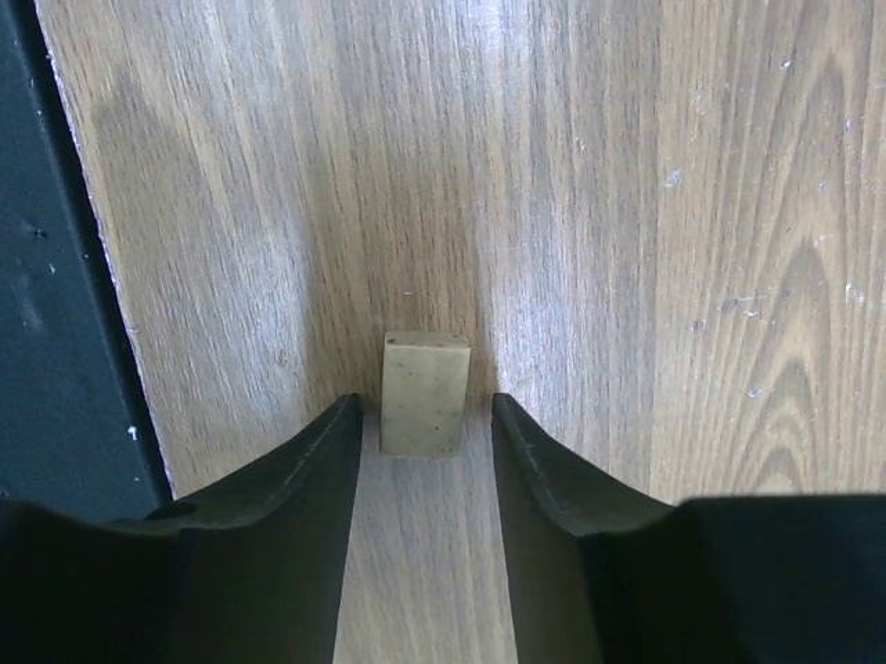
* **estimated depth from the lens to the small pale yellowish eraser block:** 6in
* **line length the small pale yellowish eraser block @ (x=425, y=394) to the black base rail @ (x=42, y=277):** 4in
